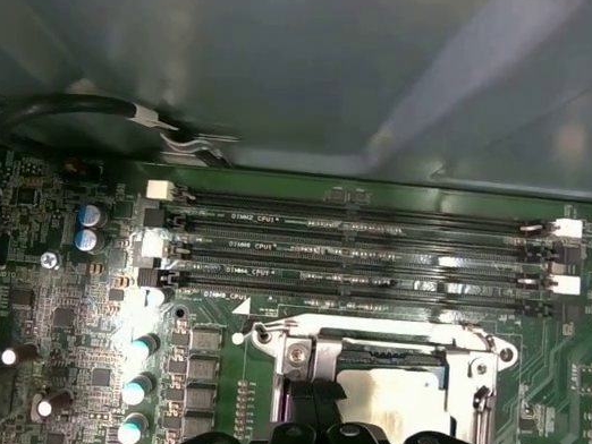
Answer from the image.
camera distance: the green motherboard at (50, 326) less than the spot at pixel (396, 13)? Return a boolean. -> false
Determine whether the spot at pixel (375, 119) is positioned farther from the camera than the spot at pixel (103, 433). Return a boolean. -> false
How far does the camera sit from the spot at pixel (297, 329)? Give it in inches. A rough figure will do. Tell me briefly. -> Estimated at 7 inches.
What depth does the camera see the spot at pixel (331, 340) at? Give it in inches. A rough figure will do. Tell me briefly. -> That's 6 inches.
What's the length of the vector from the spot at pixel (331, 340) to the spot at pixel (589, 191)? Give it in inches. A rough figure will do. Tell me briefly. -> It comes to 5 inches.
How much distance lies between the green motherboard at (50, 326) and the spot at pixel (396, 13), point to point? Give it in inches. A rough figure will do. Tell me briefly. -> It's about 6 inches.
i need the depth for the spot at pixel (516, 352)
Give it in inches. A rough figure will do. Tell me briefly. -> That's 7 inches.
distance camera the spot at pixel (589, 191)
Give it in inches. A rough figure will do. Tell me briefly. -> Depth: 7 inches.
